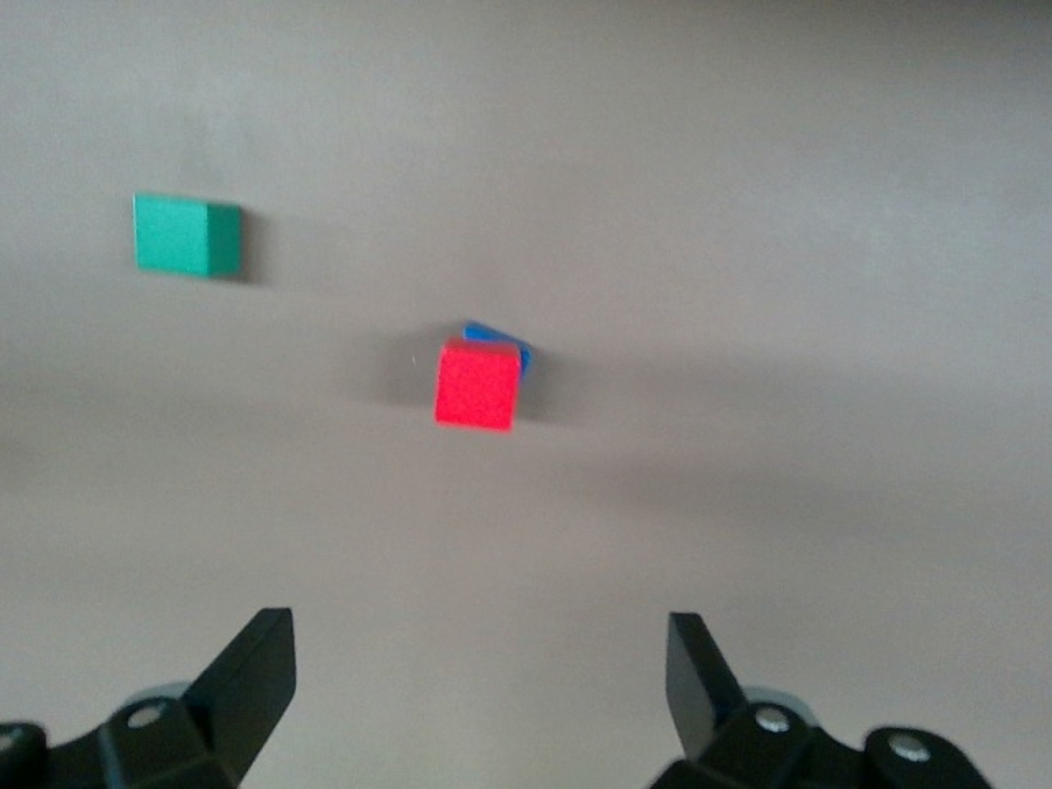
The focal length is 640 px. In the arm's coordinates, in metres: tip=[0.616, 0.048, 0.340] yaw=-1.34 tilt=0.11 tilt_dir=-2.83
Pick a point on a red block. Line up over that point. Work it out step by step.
Red block: pixel (477, 390)
Spot straight below the gripper: (505, 399)
Offset right in the picture ≈ -0.018 m
Offset up in the picture ≈ 0.006 m
Picture right, in the arm's axes = (cos(yaw), sin(yaw)) = (cos(-1.34), sin(-1.34)) = (0.229, -0.973)
Picture up, in the arm's axes = (-sin(yaw), cos(yaw)) = (0.973, 0.229)
Move = offset right × picture right + offset up × picture up = -0.018 × (0.229, -0.973) + 0.006 × (0.973, 0.229) = (0.002, 0.019) m
Target = tip + move = (0.616, 0.048) + (0.002, 0.019) = (0.618, 0.067) m
Distance to move = √(0.002² + 0.019²) = 0.019 m
Lined up already (within 0.02 m)? 0.019 < 0.02, so yes
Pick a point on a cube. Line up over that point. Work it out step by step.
Cube: pixel (184, 237)
Spot straight below the gripper: (505, 399)
Offset right in the picture ≈ -0.209 m
Offset up in the picture ≈ 0.106 m
Picture right, in the arm's axes = (cos(yaw), sin(yaw)) = (cos(-1.34), sin(-1.34)) = (0.229, -0.973)
Picture up, in the arm's axes = (-sin(yaw), cos(yaw)) = (0.973, 0.229)
Move = offset right × picture right + offset up × picture up = -0.209 × (0.229, -0.973) + 0.106 × (0.973, 0.229) = (0.055, 0.228) m
Target = tip + move = (0.616, 0.048) + (0.055, 0.228) = (0.671, 0.276) m
Distance to move = √(0.055² + 0.228²) = 0.235 m
Lined up already (within 0.02 m)? 0.235 ≥ 0.02, so no
